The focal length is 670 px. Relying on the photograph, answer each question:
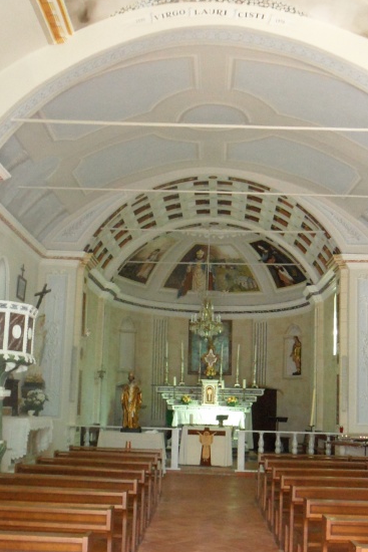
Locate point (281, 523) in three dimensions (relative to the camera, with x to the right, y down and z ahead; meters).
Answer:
(1.11, 2.82, 7.36)

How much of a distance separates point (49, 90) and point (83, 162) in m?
3.33

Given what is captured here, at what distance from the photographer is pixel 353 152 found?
1202 centimetres

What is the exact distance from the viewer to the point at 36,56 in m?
9.34

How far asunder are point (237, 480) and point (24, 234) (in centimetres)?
649

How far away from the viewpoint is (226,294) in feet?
75.8

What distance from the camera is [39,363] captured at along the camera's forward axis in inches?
570

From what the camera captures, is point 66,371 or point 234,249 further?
point 234,249

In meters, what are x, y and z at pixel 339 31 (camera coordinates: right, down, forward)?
(2.11, -3.29, 9.30)

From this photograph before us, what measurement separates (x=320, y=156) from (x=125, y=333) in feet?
36.2

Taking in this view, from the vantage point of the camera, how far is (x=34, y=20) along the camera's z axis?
873cm

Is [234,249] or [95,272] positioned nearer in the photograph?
[95,272]

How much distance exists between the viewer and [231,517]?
909 centimetres

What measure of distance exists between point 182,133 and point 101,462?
6893 millimetres

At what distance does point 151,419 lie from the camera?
21313 millimetres

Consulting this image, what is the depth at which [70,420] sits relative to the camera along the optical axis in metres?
14.6

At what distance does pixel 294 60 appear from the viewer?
995 cm

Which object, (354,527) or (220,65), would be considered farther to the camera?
(220,65)

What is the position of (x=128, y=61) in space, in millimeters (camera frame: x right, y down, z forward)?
(-797, -3097, 10037)

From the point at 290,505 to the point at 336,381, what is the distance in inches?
348

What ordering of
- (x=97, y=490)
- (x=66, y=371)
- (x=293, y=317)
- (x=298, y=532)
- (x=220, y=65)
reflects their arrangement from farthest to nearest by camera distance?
(x=293, y=317), (x=66, y=371), (x=220, y=65), (x=298, y=532), (x=97, y=490)

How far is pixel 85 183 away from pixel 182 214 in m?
5.08

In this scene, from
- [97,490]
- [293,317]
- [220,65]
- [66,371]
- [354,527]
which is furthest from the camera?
[293,317]
